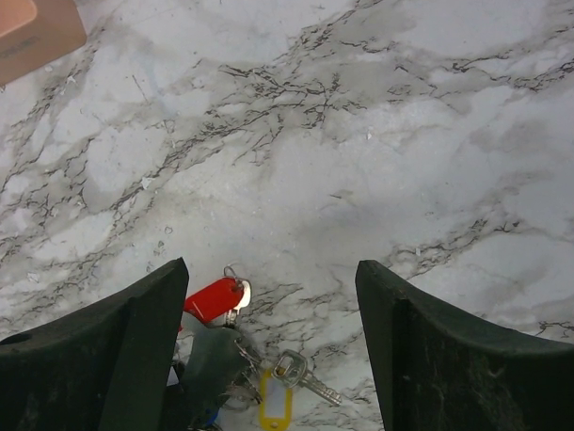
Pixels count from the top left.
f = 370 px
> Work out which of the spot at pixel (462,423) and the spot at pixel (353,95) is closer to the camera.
the spot at pixel (462,423)
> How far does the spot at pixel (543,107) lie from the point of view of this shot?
8 inches from the camera.
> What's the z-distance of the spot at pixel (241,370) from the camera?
Roughly 10 inches from the viewpoint.
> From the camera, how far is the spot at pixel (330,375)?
About 10 inches from the camera.
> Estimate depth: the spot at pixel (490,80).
The spot at pixel (490,80) sits about 9 inches away.
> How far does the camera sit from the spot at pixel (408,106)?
About 9 inches.
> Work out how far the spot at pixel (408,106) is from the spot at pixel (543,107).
Just about 3 inches.
